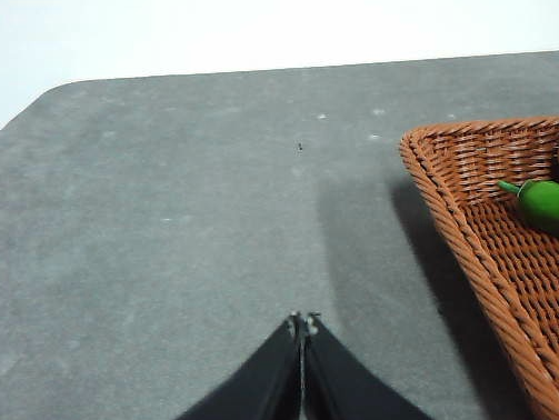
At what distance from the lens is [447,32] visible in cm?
71.7

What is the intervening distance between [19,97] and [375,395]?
78.8cm

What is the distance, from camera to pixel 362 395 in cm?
8.7

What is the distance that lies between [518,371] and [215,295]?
18.9cm

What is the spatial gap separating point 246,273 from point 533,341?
19.0 cm

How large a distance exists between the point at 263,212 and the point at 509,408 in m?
0.228

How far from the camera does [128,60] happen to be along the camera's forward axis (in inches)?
28.61

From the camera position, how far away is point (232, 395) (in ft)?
0.289

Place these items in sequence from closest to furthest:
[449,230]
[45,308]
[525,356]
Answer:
[525,356] → [449,230] → [45,308]

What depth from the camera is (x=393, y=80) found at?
26.08 inches

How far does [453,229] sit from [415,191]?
0.159 metres

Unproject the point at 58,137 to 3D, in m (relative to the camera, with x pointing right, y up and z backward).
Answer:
(-0.239, 0.079, -0.565)

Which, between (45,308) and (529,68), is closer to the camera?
(45,308)

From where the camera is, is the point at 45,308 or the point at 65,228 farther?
the point at 65,228

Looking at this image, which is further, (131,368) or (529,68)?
(529,68)

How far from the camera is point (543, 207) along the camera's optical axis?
0.318 m

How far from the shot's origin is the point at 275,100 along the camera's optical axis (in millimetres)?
627

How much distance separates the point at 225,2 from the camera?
2.268ft

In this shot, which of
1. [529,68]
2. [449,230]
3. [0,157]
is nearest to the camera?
[449,230]

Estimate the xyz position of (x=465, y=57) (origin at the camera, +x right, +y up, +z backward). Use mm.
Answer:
(270, 222, -734)

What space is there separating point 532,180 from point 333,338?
0.917 ft

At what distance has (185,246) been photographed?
0.369 metres

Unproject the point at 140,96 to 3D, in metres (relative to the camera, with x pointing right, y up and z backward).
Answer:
(-0.180, 0.148, -0.672)
